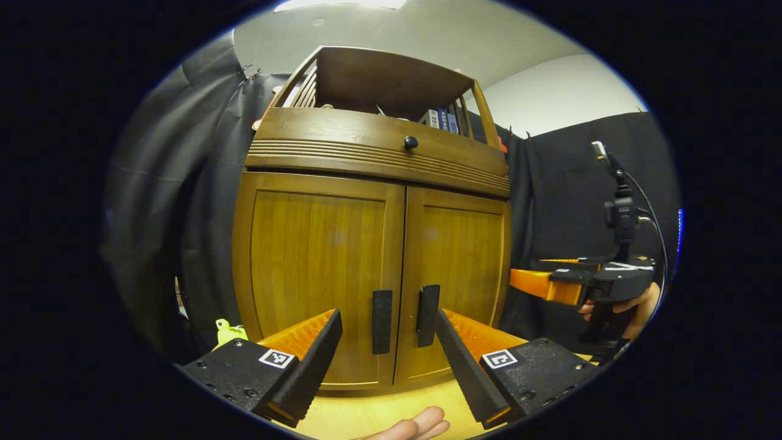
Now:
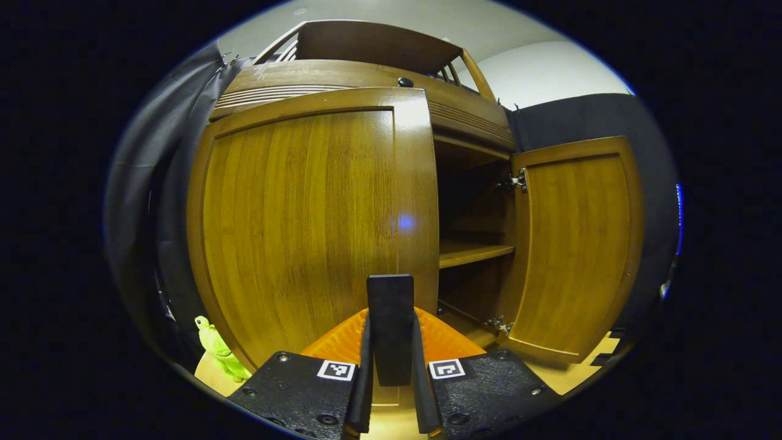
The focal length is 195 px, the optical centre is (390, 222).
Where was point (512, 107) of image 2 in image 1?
[523, 135]
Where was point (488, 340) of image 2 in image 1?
hidden
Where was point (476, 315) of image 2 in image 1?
hidden
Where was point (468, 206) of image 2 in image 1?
hidden
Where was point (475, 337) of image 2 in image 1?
hidden
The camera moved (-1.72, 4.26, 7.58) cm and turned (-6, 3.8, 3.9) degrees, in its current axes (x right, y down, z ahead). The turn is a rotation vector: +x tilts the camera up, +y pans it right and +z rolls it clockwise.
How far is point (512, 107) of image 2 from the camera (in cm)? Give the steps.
Same point in image 1: (523, 135)
Lens distortion: too large to triangulate
Depth by eye ≈ 97.4 cm
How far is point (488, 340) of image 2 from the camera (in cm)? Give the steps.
Same point in image 1: hidden, so can't triangulate
Depth by eye ≈ 35.4 cm
